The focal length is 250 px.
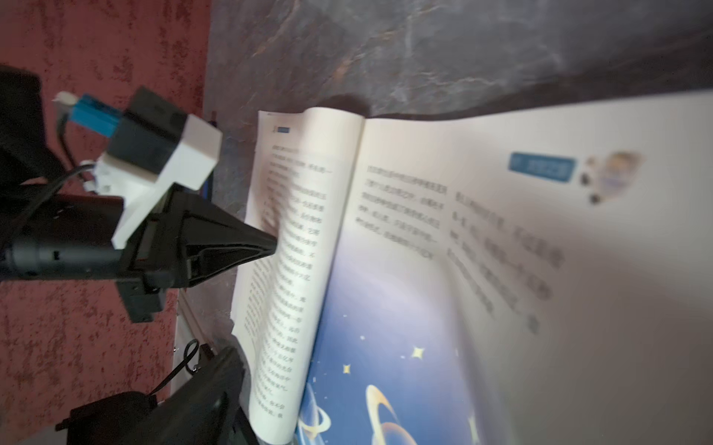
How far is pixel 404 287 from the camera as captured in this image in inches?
5.87

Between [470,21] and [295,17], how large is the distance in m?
0.194

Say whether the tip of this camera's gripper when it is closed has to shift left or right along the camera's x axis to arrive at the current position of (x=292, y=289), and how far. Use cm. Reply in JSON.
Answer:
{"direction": "left", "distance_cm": 4.6}

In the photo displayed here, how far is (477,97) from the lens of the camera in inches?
5.01

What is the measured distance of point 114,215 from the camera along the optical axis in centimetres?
18.0

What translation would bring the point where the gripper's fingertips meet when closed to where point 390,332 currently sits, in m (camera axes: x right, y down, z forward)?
(0.024, 0.015, 0.060)

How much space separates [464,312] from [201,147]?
0.168m

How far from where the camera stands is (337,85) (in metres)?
0.204

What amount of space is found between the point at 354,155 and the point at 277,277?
0.366ft

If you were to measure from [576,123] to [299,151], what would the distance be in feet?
0.523

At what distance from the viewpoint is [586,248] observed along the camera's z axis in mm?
95

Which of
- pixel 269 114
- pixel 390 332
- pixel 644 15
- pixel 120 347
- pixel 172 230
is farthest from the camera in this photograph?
pixel 120 347

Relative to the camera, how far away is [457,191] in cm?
12.9

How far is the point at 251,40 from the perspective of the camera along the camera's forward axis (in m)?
0.325

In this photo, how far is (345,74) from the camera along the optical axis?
0.649 feet

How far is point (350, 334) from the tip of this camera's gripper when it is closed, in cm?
8.8

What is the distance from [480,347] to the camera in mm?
121

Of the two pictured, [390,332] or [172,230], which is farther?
[172,230]

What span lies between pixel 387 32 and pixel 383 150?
0.077 m

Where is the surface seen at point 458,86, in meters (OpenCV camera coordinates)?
(0.058, -0.066, 0.134)

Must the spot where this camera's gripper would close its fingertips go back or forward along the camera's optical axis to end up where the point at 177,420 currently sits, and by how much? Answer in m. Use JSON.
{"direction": "back", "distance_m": 0.033}

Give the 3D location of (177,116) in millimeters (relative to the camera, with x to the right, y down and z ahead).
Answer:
(-102, -56, 147)

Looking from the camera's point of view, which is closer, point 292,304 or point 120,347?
point 292,304

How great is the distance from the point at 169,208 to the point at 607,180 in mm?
258

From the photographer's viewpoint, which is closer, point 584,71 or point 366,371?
point 584,71

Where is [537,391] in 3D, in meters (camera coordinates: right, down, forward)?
(0.078, 0.068, 0.105)

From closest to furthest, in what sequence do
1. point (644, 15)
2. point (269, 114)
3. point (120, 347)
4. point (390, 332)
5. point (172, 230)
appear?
point (644, 15) → point (390, 332) → point (172, 230) → point (269, 114) → point (120, 347)
